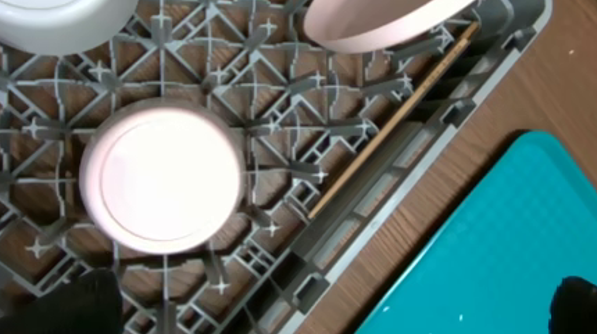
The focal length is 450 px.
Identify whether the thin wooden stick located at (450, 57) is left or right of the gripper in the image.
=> right
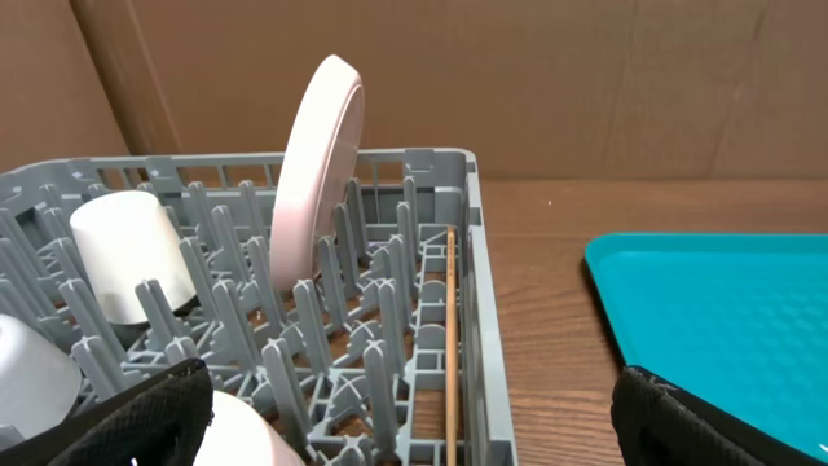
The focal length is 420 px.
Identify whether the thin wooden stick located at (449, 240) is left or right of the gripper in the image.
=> right
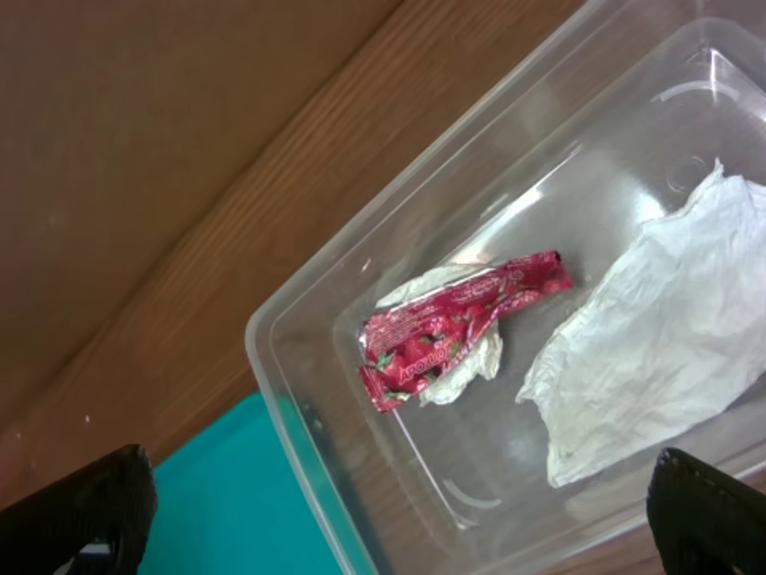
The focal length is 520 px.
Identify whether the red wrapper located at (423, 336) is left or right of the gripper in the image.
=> right
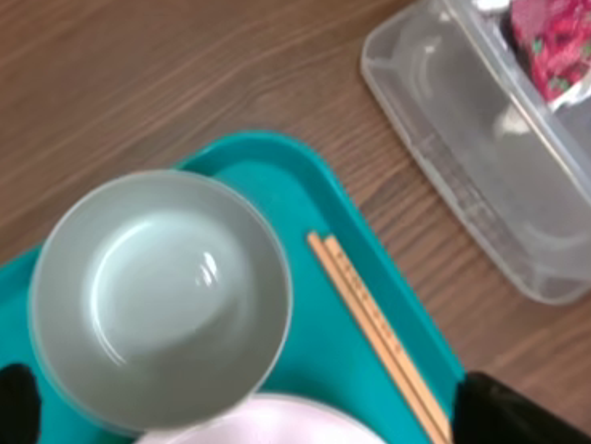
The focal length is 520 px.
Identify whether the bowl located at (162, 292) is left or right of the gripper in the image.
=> left
